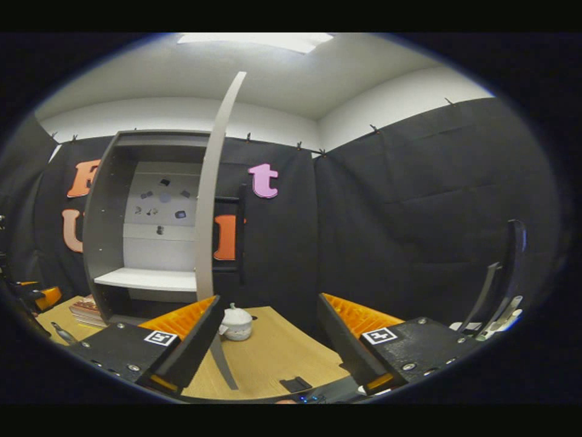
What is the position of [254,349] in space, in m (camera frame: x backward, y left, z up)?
(-0.514, 0.111, -0.512)

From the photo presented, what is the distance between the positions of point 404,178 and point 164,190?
115.1cm

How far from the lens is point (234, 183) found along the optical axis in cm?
109.2

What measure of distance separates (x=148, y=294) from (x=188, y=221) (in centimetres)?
49.9

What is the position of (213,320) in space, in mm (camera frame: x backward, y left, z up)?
(-108, 52, -81)

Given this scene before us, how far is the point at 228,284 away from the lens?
3.220 feet

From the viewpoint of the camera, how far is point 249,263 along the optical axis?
1062 millimetres

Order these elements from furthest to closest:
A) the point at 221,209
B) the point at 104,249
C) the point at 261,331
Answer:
the point at 221,209 → the point at 261,331 → the point at 104,249

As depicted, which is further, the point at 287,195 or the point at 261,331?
the point at 287,195

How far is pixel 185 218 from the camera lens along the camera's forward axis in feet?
2.603

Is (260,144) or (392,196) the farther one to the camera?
(260,144)

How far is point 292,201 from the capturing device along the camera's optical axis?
4.060 feet

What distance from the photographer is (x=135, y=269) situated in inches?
24.70

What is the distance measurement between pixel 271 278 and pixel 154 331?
43.48 inches

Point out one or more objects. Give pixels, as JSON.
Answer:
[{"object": "cabinet door", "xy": [211, 243]}]

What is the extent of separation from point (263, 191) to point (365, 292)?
89.6 centimetres

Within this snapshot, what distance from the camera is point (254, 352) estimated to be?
0.494 meters

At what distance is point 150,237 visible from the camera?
0.701 meters
